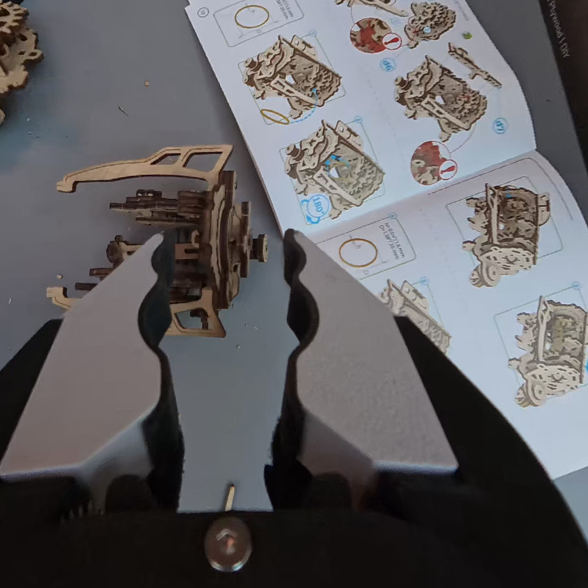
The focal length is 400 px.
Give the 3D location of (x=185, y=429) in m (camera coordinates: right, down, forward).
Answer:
(-0.056, 0.068, 0.199)

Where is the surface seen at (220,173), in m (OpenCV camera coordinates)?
(-0.030, -0.048, 0.152)

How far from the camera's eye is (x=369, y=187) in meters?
0.208

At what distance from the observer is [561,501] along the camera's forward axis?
67mm

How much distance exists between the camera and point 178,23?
0.207 meters

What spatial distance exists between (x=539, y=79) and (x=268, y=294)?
0.187 meters

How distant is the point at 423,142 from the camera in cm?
20.9

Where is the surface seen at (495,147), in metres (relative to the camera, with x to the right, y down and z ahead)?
(0.102, -0.077, 0.218)

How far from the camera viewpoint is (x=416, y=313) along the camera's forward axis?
209 mm

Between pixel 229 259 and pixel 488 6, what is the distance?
21.2 cm

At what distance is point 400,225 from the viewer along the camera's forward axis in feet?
0.689

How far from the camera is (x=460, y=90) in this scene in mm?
211

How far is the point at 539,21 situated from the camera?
0.231m

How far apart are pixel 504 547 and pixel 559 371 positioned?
188 millimetres

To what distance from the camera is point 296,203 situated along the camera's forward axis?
199 millimetres

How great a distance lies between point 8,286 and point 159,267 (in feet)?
0.448

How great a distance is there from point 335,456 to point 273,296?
0.140 metres
